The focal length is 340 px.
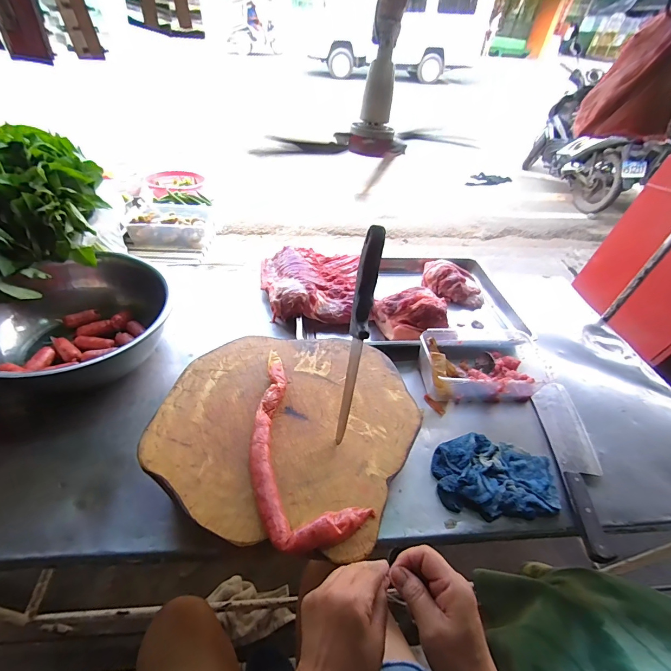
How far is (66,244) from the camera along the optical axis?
698mm

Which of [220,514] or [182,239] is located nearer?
[220,514]

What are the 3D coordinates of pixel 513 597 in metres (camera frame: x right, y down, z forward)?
(0.364, 0.537, 0.678)

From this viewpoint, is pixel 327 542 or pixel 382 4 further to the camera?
pixel 382 4

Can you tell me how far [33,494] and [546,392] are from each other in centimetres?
96.9

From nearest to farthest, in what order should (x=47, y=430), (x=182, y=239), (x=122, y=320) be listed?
(x=47, y=430) → (x=122, y=320) → (x=182, y=239)

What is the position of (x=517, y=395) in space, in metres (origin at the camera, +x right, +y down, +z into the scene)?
(0.384, 0.130, 0.718)

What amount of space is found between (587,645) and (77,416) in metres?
0.927

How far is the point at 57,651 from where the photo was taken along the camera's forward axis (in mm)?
845

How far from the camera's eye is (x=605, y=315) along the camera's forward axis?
1.004 metres

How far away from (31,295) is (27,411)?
0.857 feet

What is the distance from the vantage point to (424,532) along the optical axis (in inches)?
20.44

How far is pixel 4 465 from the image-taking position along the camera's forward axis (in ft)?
1.761

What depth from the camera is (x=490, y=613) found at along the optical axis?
2.481 feet

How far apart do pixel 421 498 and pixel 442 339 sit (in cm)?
36.1

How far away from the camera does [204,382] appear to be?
0.575 metres

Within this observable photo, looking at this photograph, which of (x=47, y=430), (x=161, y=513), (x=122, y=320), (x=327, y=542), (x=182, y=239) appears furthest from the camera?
(x=182, y=239)

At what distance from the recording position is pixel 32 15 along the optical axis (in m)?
0.494

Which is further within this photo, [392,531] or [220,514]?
[392,531]

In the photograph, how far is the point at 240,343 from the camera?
65.5 centimetres

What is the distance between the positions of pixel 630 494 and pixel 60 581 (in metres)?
1.400

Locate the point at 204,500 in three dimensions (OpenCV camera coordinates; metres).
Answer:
(-0.173, 0.218, 0.434)

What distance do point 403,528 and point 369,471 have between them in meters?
0.121
